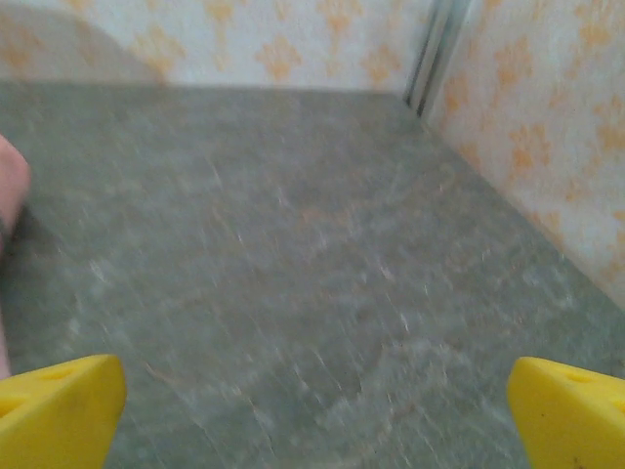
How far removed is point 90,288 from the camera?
8.82 inches

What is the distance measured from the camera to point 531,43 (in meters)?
0.384

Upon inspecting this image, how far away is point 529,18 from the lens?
38.3cm

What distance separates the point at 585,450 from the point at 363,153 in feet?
1.154

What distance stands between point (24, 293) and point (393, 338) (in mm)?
215

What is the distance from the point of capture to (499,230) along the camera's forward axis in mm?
335

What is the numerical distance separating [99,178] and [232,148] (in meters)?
0.121

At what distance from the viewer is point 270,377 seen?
20.0 cm

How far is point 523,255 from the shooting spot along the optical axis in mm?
312

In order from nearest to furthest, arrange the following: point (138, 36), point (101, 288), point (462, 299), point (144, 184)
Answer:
point (101, 288), point (462, 299), point (144, 184), point (138, 36)

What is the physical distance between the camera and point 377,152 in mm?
406

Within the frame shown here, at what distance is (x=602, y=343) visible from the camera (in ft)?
0.831

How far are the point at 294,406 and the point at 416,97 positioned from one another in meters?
0.473

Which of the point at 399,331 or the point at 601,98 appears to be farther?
the point at 601,98

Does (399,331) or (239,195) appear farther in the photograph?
(239,195)

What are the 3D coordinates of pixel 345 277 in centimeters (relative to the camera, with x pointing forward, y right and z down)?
(26.3, 2.0, 3.2)

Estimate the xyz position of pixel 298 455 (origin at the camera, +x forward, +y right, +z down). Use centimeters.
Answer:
(17.4, -0.8, 10.3)
